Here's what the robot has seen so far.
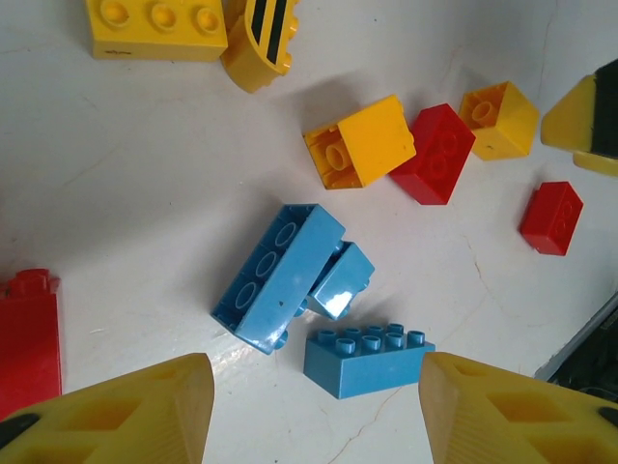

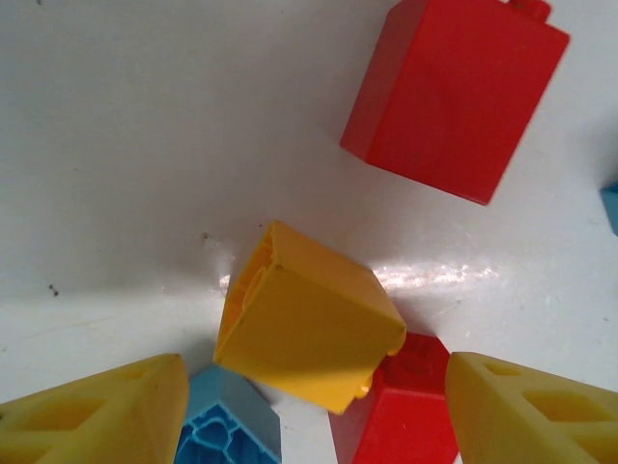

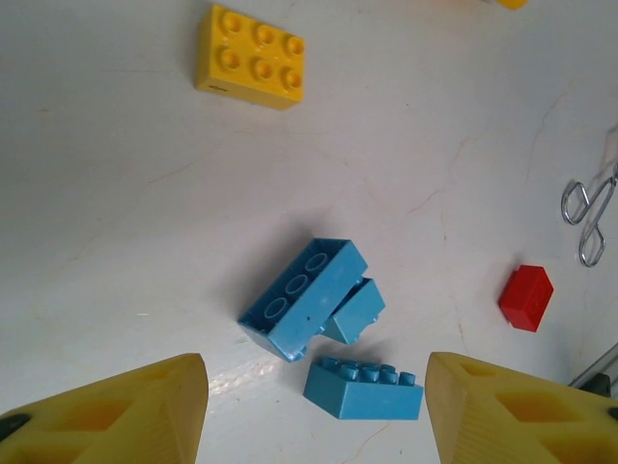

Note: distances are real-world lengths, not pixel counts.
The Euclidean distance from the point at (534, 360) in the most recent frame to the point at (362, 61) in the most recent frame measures 324 millimetres.
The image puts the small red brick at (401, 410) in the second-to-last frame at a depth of 104 millimetres.
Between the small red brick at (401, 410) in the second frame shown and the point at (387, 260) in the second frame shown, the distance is 44 millimetres.
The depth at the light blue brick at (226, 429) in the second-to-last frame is 124 millimetres.
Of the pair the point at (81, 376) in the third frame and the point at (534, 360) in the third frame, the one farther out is the point at (534, 360) in the third frame.
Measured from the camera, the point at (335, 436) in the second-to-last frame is 125 millimetres away.
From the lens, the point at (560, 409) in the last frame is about 66 millimetres away.
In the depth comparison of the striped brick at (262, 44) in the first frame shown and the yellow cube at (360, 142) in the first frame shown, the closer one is the striped brick.
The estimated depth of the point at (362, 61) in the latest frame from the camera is 235 millimetres.
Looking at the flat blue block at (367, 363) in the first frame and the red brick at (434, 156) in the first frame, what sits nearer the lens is the flat blue block.
